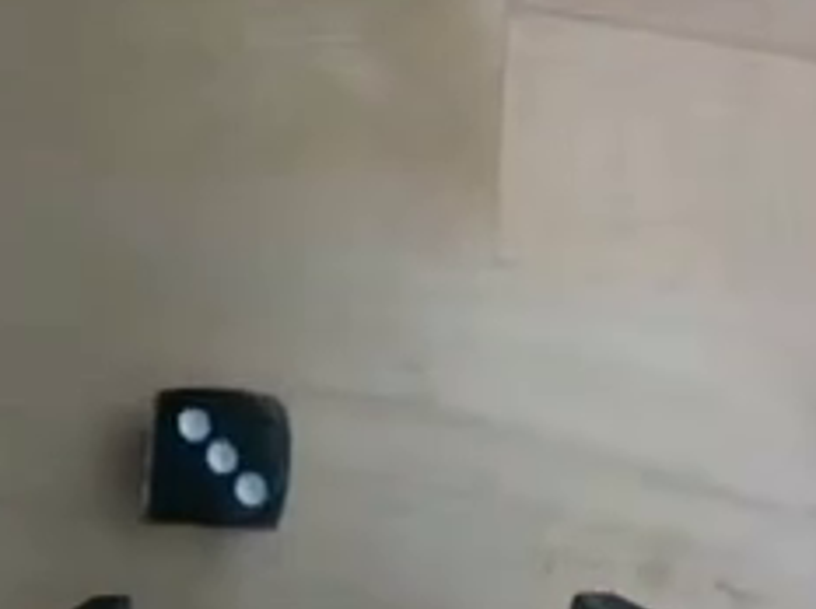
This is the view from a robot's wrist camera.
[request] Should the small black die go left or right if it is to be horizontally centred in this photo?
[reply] right
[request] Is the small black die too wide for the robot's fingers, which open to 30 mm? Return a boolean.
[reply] False
